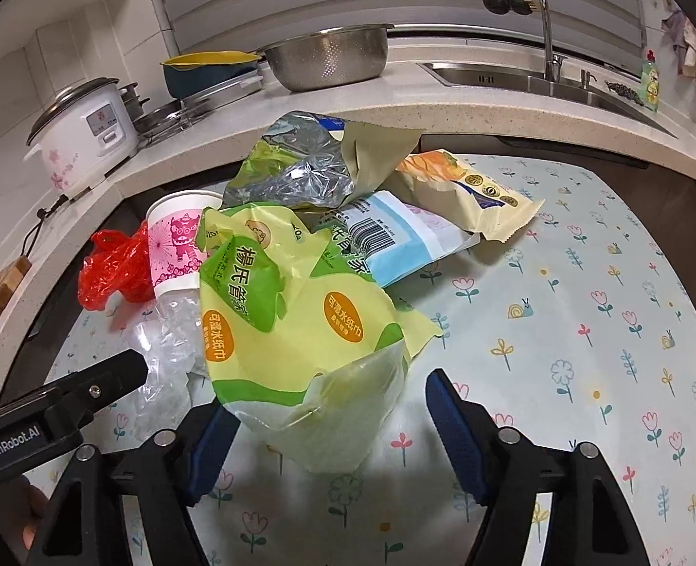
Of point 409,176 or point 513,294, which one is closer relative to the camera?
point 513,294

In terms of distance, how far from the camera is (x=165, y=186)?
412mm

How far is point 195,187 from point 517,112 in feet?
1.556

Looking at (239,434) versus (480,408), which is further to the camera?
(239,434)

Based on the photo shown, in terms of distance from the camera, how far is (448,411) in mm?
90

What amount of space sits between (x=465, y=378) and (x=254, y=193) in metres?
0.169

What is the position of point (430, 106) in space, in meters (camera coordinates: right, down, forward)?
(0.099, -0.210, 0.306)

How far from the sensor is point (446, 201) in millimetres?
177

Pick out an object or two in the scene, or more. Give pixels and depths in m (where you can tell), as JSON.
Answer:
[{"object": "flower-printed tabletop", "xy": [579, 289], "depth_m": 0.172}, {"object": "pale blue packet", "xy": [404, 236], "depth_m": 0.170}, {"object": "stone kitchen counter", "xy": [433, 104], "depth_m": 0.304}, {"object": "beige snack bag", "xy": [472, 187]}, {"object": "silver-lined foil packet", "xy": [312, 168], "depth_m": 0.173}, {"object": "yellow-green wrapper", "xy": [287, 314], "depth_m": 0.137}]

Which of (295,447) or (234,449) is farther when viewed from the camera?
(234,449)

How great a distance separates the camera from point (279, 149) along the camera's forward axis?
0.557 feet

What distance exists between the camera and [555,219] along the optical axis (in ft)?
0.747

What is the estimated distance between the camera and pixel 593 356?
13.7 centimetres

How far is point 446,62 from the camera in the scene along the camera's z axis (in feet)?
2.112

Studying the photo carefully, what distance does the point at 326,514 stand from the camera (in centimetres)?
11.2

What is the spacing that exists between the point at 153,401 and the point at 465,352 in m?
0.187

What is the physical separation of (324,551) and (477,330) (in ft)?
0.488

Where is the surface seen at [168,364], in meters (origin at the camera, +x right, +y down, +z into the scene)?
(-0.109, 0.048, 0.155)
